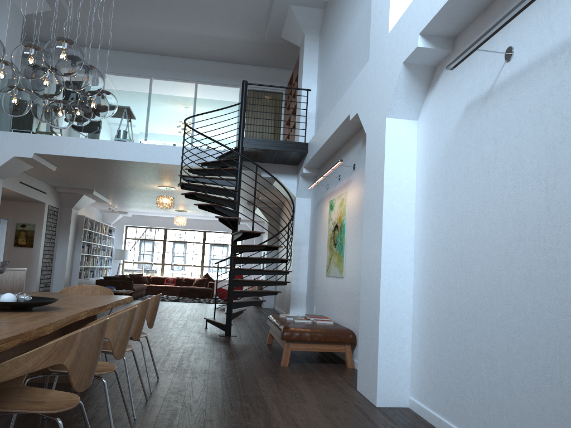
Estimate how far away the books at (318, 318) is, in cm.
690.1
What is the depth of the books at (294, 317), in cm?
681.8
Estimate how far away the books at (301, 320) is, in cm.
656.4
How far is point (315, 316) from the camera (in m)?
7.196
